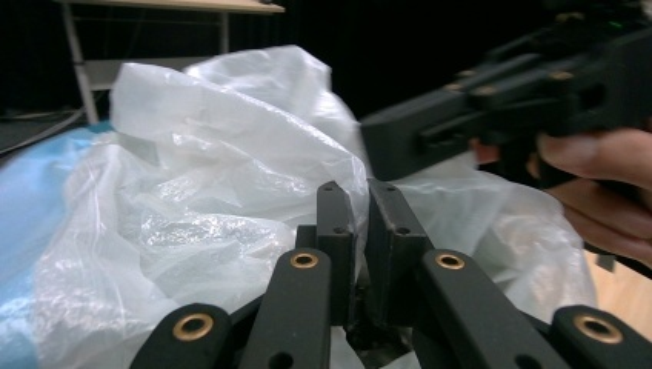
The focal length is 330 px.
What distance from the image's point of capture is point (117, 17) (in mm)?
1850

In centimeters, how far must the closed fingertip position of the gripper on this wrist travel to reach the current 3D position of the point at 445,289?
5.4

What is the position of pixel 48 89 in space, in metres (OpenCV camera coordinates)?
(-1.556, -0.532, 1.855)

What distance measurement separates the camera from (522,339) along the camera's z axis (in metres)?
0.049

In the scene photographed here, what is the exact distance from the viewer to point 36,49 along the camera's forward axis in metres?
1.735

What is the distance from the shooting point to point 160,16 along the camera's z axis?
197.0cm

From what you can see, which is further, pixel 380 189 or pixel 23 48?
pixel 23 48

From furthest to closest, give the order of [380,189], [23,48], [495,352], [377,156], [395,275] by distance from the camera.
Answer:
[23,48] > [377,156] > [380,189] > [395,275] > [495,352]

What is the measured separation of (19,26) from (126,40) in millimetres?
461

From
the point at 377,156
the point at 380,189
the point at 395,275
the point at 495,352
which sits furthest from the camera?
the point at 377,156

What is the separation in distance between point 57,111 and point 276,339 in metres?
2.479

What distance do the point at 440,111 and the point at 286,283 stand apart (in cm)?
9.7

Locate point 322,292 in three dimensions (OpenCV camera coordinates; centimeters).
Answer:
(-0.1, 2.0, 6.1)

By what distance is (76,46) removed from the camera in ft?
5.189

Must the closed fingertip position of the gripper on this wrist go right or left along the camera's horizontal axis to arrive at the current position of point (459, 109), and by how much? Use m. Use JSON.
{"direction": "right", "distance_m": 0.043}

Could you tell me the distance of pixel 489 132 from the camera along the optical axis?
13.4 cm

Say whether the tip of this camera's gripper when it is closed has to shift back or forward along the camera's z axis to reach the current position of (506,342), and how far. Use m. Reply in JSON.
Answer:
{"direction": "back", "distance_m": 0.065}

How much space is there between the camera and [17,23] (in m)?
1.642

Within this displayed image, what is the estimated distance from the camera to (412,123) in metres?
0.129

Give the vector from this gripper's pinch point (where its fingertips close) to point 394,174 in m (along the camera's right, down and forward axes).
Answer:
(0.018, -0.012, 0.021)

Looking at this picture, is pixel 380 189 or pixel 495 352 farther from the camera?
pixel 380 189

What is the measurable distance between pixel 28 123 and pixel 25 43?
16.18 inches

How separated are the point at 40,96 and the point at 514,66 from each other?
2433mm

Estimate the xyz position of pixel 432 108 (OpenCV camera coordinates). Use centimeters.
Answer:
(4.2, -3.0, 13.0)

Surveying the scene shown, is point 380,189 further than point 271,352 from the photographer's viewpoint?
Yes

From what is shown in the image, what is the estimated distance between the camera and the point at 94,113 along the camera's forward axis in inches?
69.58

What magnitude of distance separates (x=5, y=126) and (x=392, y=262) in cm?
240.1
